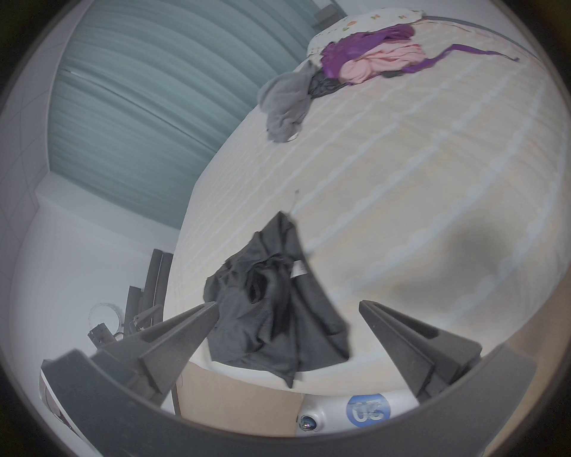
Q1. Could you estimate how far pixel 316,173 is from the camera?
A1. 26 cm

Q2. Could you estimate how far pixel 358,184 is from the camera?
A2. 20 cm

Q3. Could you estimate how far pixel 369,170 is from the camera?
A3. 19 cm

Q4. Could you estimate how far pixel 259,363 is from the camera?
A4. 18 cm

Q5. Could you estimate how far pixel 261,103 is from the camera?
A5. 38 cm

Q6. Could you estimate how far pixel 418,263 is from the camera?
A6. 12 cm

